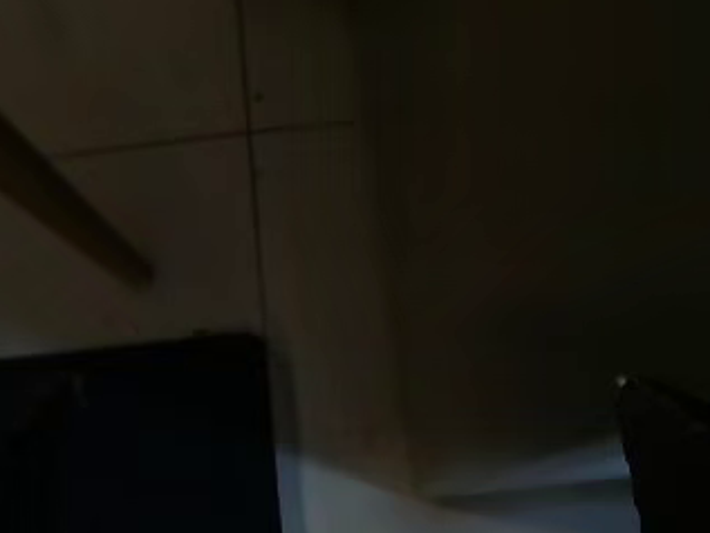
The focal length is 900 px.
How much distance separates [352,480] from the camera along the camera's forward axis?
2.125ft

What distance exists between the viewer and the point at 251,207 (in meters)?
0.701

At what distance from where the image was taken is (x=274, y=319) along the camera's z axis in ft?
2.221

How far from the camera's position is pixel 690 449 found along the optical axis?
9.5 centimetres

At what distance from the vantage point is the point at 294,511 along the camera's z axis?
63.9cm
